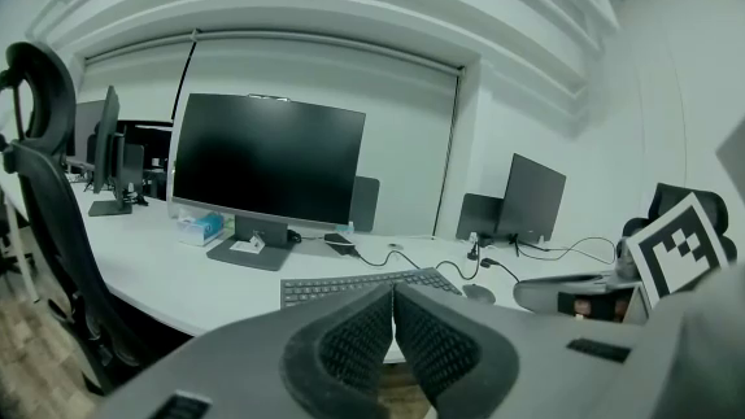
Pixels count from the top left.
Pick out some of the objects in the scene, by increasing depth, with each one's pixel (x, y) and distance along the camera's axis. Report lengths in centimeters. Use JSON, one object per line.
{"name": "black keyboard", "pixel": [299, 291], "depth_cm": 34.8}
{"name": "computer mouse", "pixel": [476, 292], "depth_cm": 45.6}
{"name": "black computer monitor", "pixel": [271, 164], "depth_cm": 45.7}
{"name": "black computer monitor", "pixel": [530, 208], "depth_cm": 86.0}

